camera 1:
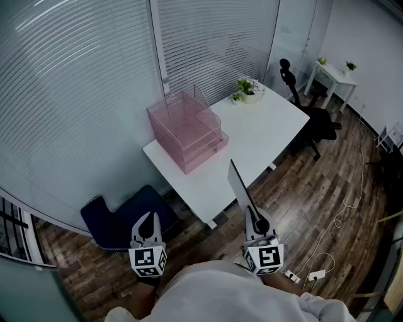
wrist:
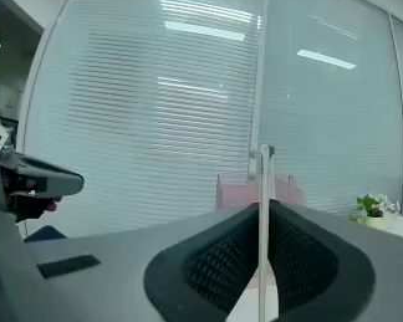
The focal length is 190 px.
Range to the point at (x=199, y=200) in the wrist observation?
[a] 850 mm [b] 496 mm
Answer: [a]
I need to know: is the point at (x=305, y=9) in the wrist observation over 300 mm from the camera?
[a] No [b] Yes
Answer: [b]
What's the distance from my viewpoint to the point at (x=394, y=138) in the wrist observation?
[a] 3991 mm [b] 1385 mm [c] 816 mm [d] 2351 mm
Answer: [c]
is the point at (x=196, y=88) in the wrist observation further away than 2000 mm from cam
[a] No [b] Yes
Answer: [a]
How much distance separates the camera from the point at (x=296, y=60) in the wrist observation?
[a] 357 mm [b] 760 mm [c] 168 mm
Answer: [b]
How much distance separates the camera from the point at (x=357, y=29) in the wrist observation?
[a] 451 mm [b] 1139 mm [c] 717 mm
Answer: [c]
